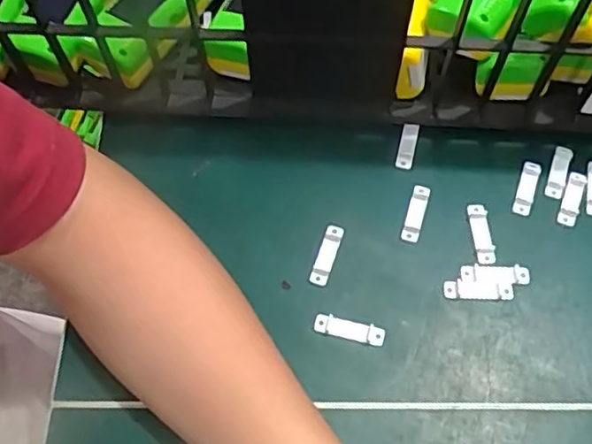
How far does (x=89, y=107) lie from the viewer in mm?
393

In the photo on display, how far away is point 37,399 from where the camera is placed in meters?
0.430

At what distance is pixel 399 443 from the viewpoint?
1.007 ft

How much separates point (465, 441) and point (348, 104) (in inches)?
8.04

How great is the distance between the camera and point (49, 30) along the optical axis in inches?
13.48

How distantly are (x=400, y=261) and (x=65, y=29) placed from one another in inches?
8.96

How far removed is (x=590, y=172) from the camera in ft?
1.217

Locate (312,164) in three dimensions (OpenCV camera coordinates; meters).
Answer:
(0.010, -0.035, 0.378)

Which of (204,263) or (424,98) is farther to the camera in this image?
(424,98)

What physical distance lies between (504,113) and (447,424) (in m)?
0.193

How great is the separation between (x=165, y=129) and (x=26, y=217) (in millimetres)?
135

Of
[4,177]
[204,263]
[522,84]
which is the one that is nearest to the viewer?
[4,177]

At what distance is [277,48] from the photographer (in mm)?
347

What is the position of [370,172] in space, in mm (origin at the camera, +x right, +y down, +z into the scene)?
(45, -30, 376)

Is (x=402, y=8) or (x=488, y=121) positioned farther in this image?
(x=488, y=121)

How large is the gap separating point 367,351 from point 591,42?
20.3cm

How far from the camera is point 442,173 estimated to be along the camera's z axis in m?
0.375

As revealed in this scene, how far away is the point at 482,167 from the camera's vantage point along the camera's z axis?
37.9cm

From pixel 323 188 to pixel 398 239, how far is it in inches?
2.11

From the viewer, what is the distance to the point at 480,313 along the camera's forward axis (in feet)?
1.104

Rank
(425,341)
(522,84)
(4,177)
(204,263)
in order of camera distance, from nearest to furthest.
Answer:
(4,177), (204,263), (425,341), (522,84)

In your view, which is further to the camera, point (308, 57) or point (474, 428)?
point (308, 57)

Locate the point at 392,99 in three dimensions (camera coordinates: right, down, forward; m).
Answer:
(0.060, -0.076, 0.382)
